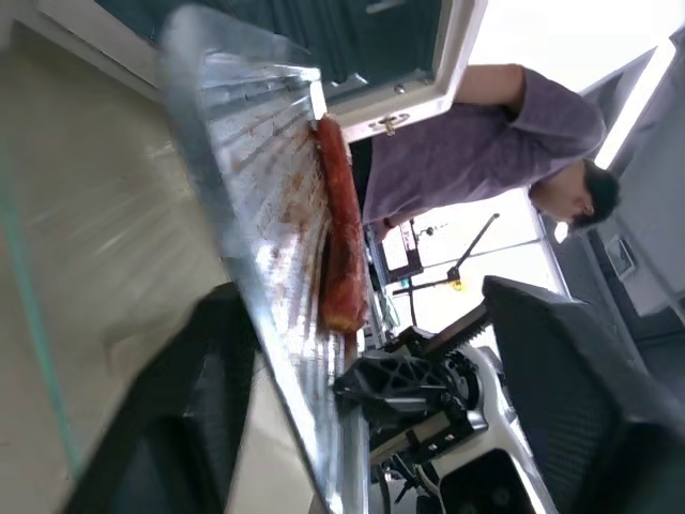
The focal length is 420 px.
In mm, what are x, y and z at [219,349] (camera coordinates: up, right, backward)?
(-15, -20, -70)

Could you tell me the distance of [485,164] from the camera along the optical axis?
945 millimetres

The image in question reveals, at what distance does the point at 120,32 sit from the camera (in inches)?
7.48

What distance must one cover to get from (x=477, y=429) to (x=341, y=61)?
0.285 meters

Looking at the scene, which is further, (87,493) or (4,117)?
(4,117)

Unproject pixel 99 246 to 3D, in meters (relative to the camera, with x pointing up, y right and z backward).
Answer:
(0.004, -0.091, -0.157)

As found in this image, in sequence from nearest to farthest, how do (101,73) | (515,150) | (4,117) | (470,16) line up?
(4,117) < (101,73) < (470,16) < (515,150)

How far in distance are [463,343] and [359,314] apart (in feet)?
0.321

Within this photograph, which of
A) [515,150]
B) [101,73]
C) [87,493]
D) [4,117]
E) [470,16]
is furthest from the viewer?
[515,150]

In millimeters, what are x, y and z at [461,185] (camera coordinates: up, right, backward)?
(166, 273, -962)

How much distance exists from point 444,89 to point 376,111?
5.8 cm

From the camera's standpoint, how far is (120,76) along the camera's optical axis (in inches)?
7.69

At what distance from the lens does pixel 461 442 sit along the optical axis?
7.82 inches

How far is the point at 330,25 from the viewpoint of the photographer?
31.0 centimetres

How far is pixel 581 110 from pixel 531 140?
12.1cm

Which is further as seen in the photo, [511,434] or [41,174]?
[511,434]

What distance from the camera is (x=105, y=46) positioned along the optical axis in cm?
18.5

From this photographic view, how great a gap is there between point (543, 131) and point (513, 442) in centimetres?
89.2

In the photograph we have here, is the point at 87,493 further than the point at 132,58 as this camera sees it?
No

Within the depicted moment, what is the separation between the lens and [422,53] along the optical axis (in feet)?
1.080

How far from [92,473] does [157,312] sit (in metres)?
0.135

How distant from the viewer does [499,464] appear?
0.636ft

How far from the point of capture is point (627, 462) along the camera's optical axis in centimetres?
6.1
